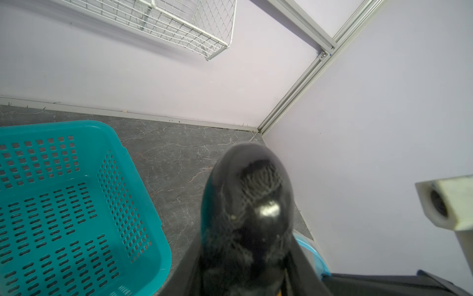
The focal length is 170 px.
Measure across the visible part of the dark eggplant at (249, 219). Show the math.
True size ~ 3.6 cm
Edge pixels: (201, 218), (293, 221)
Size in pixels = sqrt((293 - 201)**2 + (221 - 218)**2) = 92 px
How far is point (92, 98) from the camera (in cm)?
40.3
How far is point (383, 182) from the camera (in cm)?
47.1
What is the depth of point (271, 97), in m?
0.668
